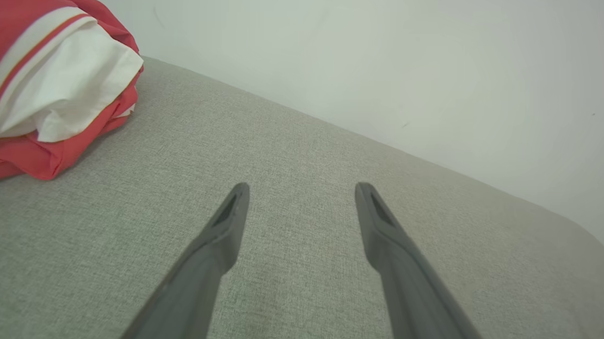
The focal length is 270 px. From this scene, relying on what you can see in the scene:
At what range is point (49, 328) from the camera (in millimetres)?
131

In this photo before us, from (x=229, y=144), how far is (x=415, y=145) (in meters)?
0.51

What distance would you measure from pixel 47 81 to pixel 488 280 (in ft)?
1.41

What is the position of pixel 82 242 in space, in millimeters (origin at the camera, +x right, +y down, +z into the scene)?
(-147, 49, 168)

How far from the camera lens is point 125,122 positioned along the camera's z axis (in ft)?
0.88

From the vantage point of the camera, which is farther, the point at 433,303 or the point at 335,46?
the point at 335,46

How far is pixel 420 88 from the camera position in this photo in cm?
58.7

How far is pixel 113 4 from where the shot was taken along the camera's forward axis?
1.761 feet

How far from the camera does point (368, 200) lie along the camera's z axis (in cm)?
9.8

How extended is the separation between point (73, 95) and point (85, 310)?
0.15m

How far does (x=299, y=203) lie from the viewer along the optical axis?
258 millimetres

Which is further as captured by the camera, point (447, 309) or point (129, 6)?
point (129, 6)

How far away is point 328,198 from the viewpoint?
279mm

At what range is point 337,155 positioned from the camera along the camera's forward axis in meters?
0.36

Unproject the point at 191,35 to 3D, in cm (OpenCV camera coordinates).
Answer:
(-23.2, -28.3, 56.1)

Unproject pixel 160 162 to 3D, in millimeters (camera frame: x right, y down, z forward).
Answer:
(-130, -6, 241)

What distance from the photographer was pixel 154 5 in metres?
0.54

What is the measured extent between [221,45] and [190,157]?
0.41 metres

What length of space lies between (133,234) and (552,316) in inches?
16.34

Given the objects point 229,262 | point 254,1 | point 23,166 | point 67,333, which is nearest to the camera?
point 229,262

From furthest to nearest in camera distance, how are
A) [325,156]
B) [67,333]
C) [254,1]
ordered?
[254,1] > [325,156] > [67,333]

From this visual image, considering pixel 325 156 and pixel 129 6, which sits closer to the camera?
pixel 325 156

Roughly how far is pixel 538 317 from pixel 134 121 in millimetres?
470
